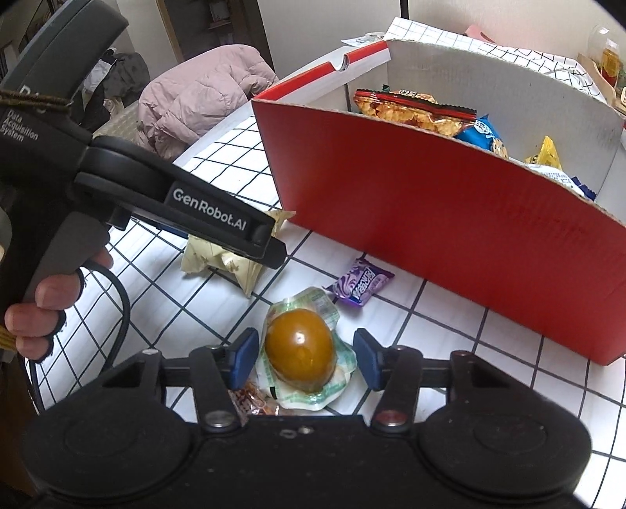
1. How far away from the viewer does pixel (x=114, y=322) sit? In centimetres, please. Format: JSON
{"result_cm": 20.7}
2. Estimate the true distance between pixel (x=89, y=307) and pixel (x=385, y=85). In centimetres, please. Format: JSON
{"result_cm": 37.2}
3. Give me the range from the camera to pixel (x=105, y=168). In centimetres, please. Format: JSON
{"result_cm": 7.5}
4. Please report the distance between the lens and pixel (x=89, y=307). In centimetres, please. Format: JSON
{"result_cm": 22.1}
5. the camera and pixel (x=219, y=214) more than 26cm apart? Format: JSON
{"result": false}
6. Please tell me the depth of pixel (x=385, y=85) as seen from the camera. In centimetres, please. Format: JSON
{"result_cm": 25.4}
